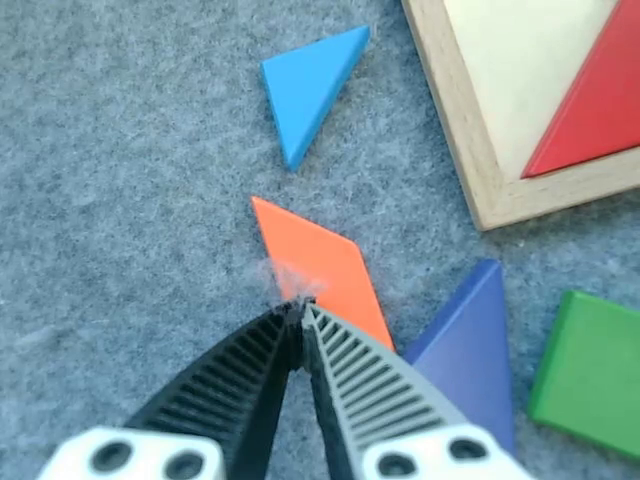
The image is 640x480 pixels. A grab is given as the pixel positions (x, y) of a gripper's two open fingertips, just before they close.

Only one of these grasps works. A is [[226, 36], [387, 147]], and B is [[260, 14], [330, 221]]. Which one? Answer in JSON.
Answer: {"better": "A", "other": "blocked"}

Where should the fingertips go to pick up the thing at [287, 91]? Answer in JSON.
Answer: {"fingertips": [[239, 58], [368, 122]]}

